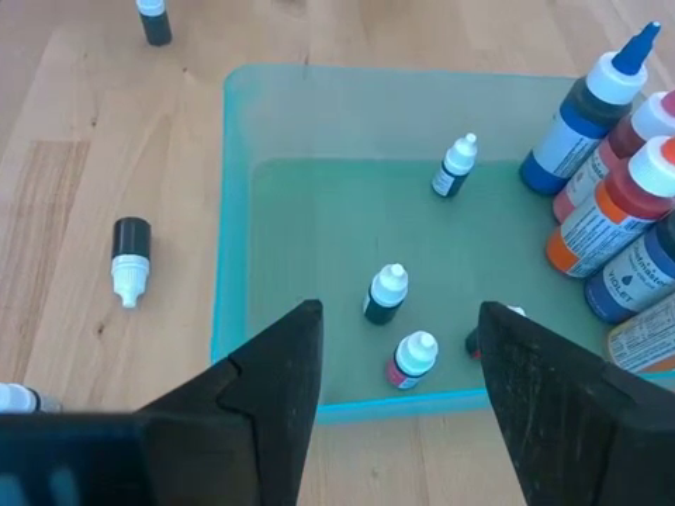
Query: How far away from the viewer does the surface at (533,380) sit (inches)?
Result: 3.1
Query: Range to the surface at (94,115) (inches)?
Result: 12.1
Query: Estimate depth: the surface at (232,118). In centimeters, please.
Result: 24.0
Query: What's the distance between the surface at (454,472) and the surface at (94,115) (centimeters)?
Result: 30.6
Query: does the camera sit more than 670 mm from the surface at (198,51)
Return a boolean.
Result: False
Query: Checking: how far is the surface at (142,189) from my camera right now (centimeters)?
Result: 28.1
